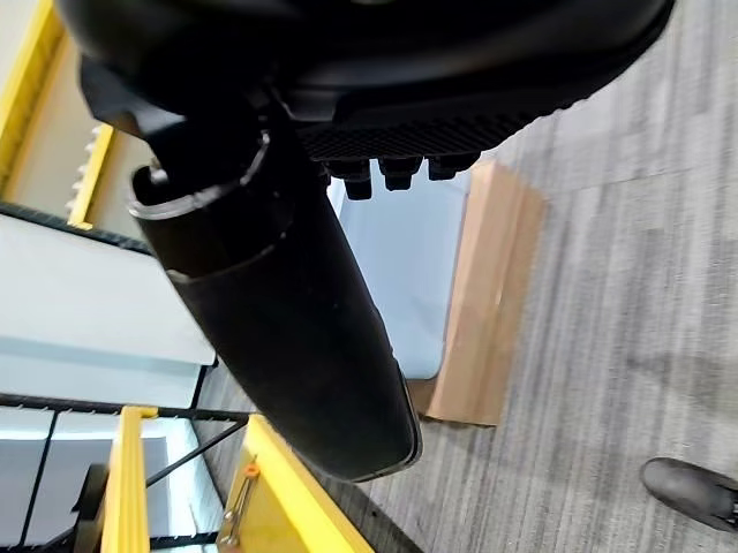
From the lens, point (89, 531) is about 79.1 centimeters away.
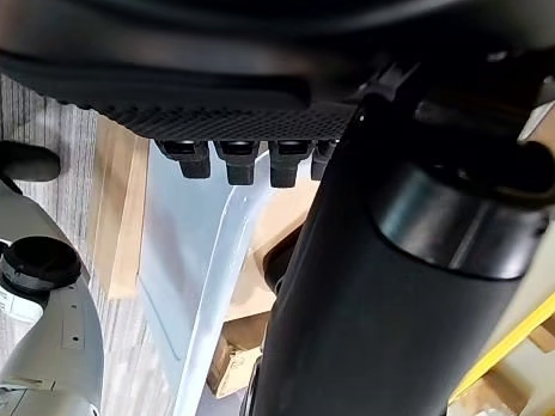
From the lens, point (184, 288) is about 43.3 centimeters away.
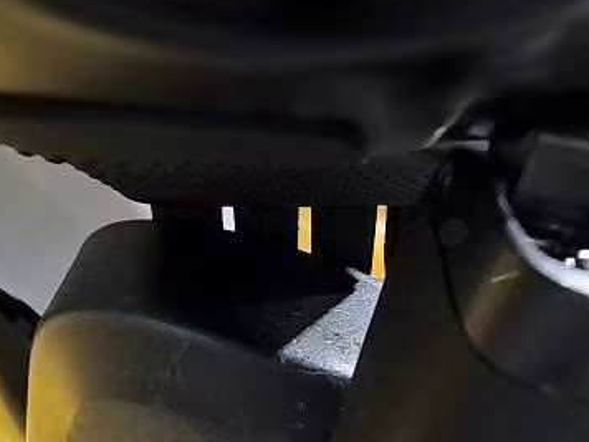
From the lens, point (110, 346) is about 8.7 centimeters away.
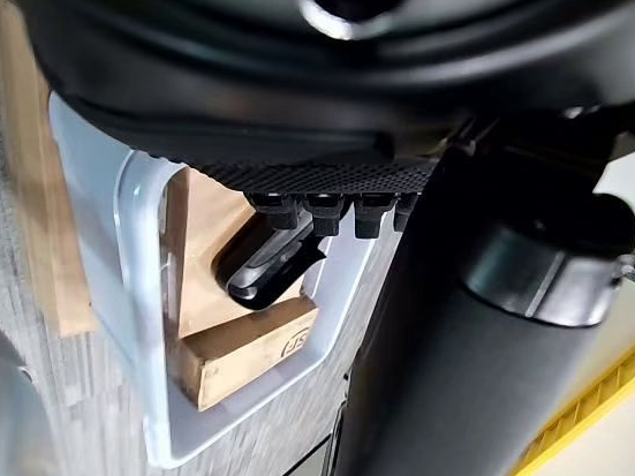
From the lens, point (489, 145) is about 5.1 centimeters away.
